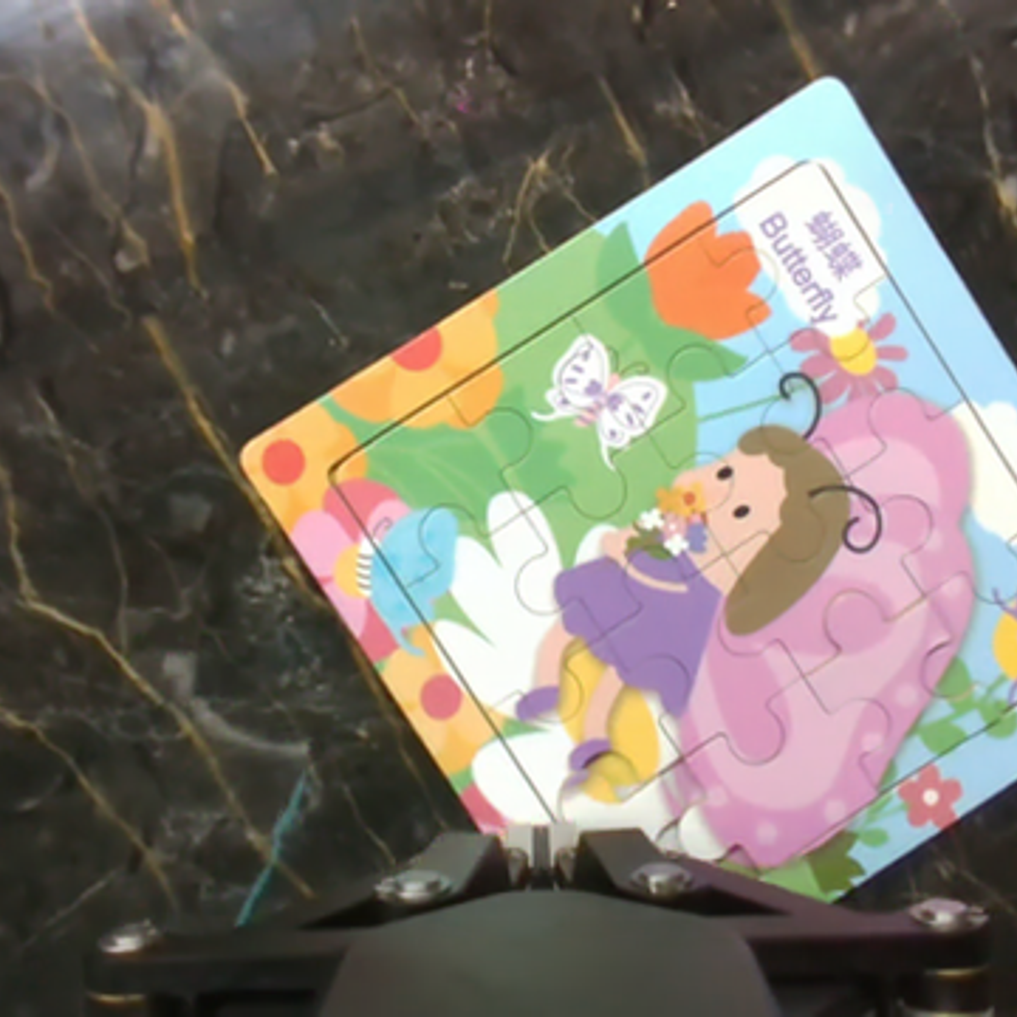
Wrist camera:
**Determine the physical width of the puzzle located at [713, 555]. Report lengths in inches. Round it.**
Around 6 inches across.

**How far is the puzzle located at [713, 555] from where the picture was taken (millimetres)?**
268 millimetres, roughly.

